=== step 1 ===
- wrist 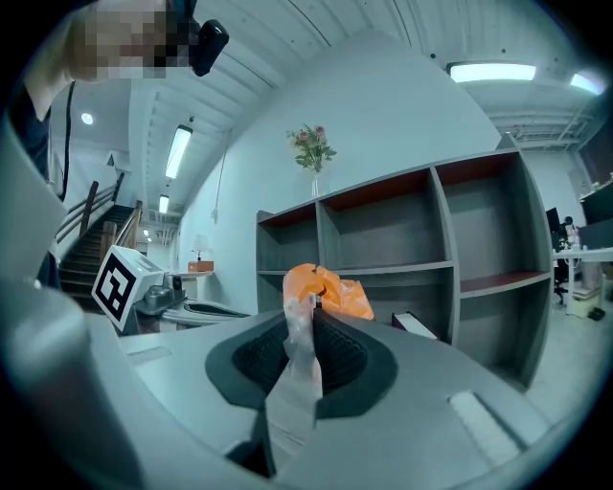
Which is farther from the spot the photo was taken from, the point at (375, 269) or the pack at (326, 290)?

The point at (375, 269).

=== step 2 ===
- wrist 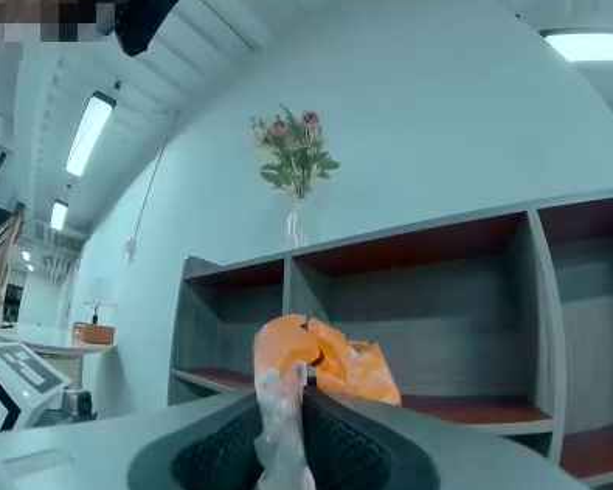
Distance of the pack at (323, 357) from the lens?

10.3 cm.

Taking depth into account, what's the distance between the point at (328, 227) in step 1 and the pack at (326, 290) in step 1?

35.1 cm.

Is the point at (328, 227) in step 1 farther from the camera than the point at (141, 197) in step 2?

No.

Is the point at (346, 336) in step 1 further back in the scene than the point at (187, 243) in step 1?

No.

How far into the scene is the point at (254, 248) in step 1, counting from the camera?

83.5 cm.

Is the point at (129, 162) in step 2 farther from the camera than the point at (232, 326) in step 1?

Yes.

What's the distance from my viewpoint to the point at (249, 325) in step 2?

50.6 cm.

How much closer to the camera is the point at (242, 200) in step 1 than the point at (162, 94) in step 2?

55.5 cm.

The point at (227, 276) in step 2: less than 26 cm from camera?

No.

